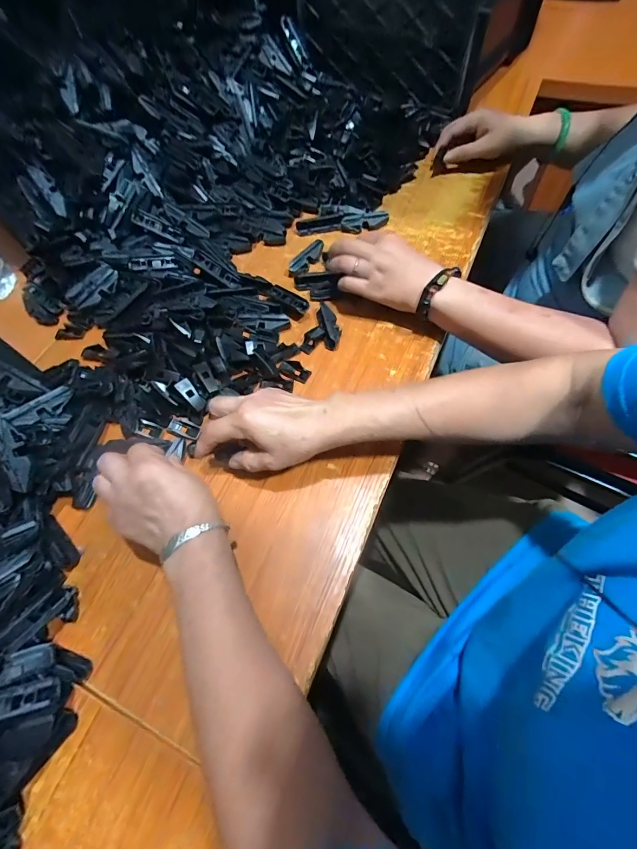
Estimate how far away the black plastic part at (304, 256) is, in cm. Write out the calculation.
Edges: (289, 273), (323, 244)
Physical span ≈ 6.7 cm
Span in the image = √((323 − 289)² + (273 − 244)²) = 45 px
Focal length ≈ 370 px
Depth = focal length × physical span ÷ span in the image = 370 × 6.7 ÷ 45 = 55.1 cm
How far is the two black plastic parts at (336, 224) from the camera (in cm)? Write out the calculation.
Edges: (295, 224), (388, 221)
Physical span ≈ 14.4 cm
Span in the image = √((388 − 295)² + (224 − 221)²) = 93 px
Depth = focal length × physical span ÷ span in the image = 370 × 14.4 ÷ 93 = 57.3 cm
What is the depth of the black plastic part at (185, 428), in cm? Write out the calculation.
Edges: (168, 423), (199, 433)
Physical span ≈ 3.8 cm
Span in the image = √((199 − 168)² + (433 − 423)²) = 33 px
Depth = focal length × physical span ÷ span in the image = 370 × 3.8 ÷ 33 = 42.6 cm
